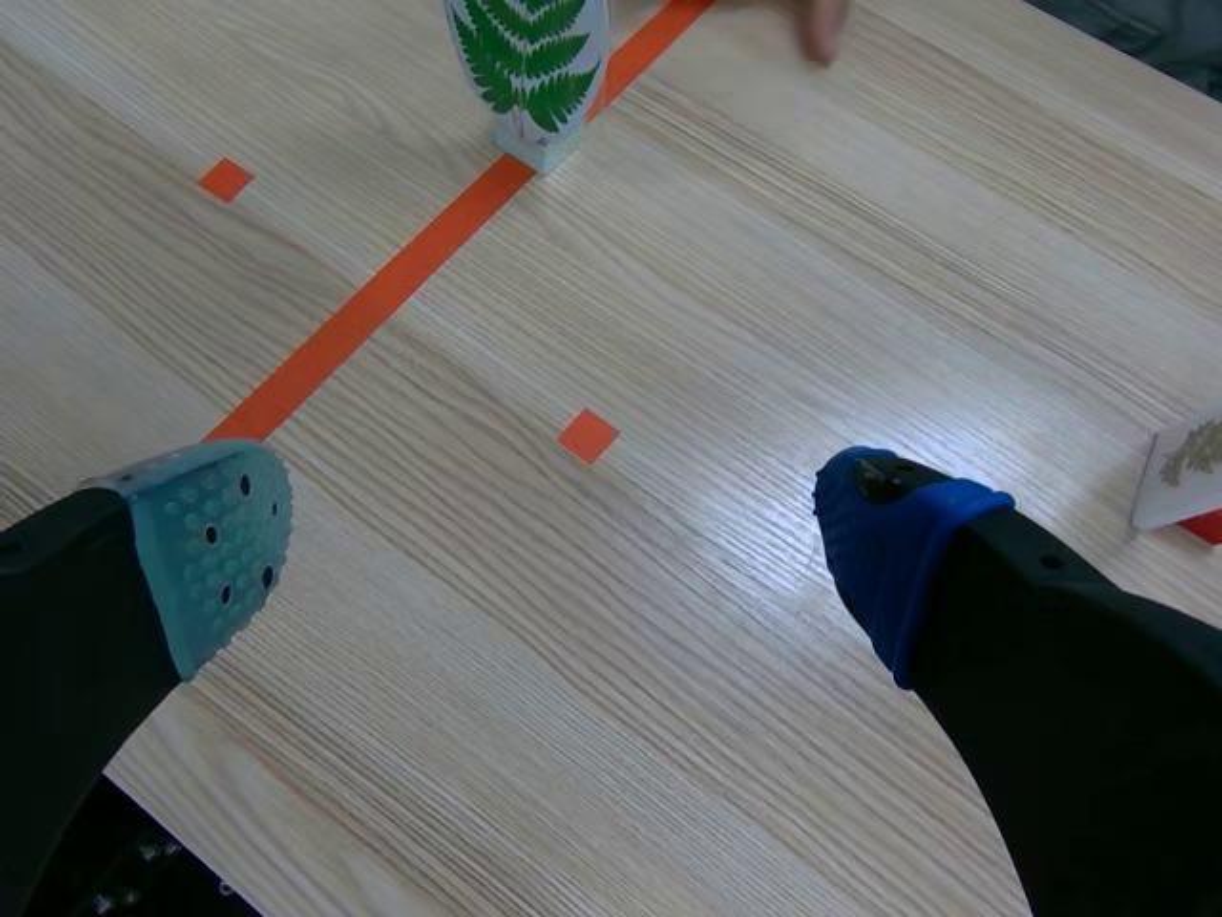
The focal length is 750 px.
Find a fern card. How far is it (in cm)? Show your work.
Pixel: (531, 56)
Edges: (466, 73), (602, 73)
Apparent size = 602 − 466 = 136 px
Actual size ≈ 6.0 cm
Distance from the camera = focal length × actual size ÷ apparent size = 750 × 6.0 ÷ 136 = 33.1 cm
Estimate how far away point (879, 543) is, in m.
0.104
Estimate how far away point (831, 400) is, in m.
0.341
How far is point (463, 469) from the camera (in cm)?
31.3
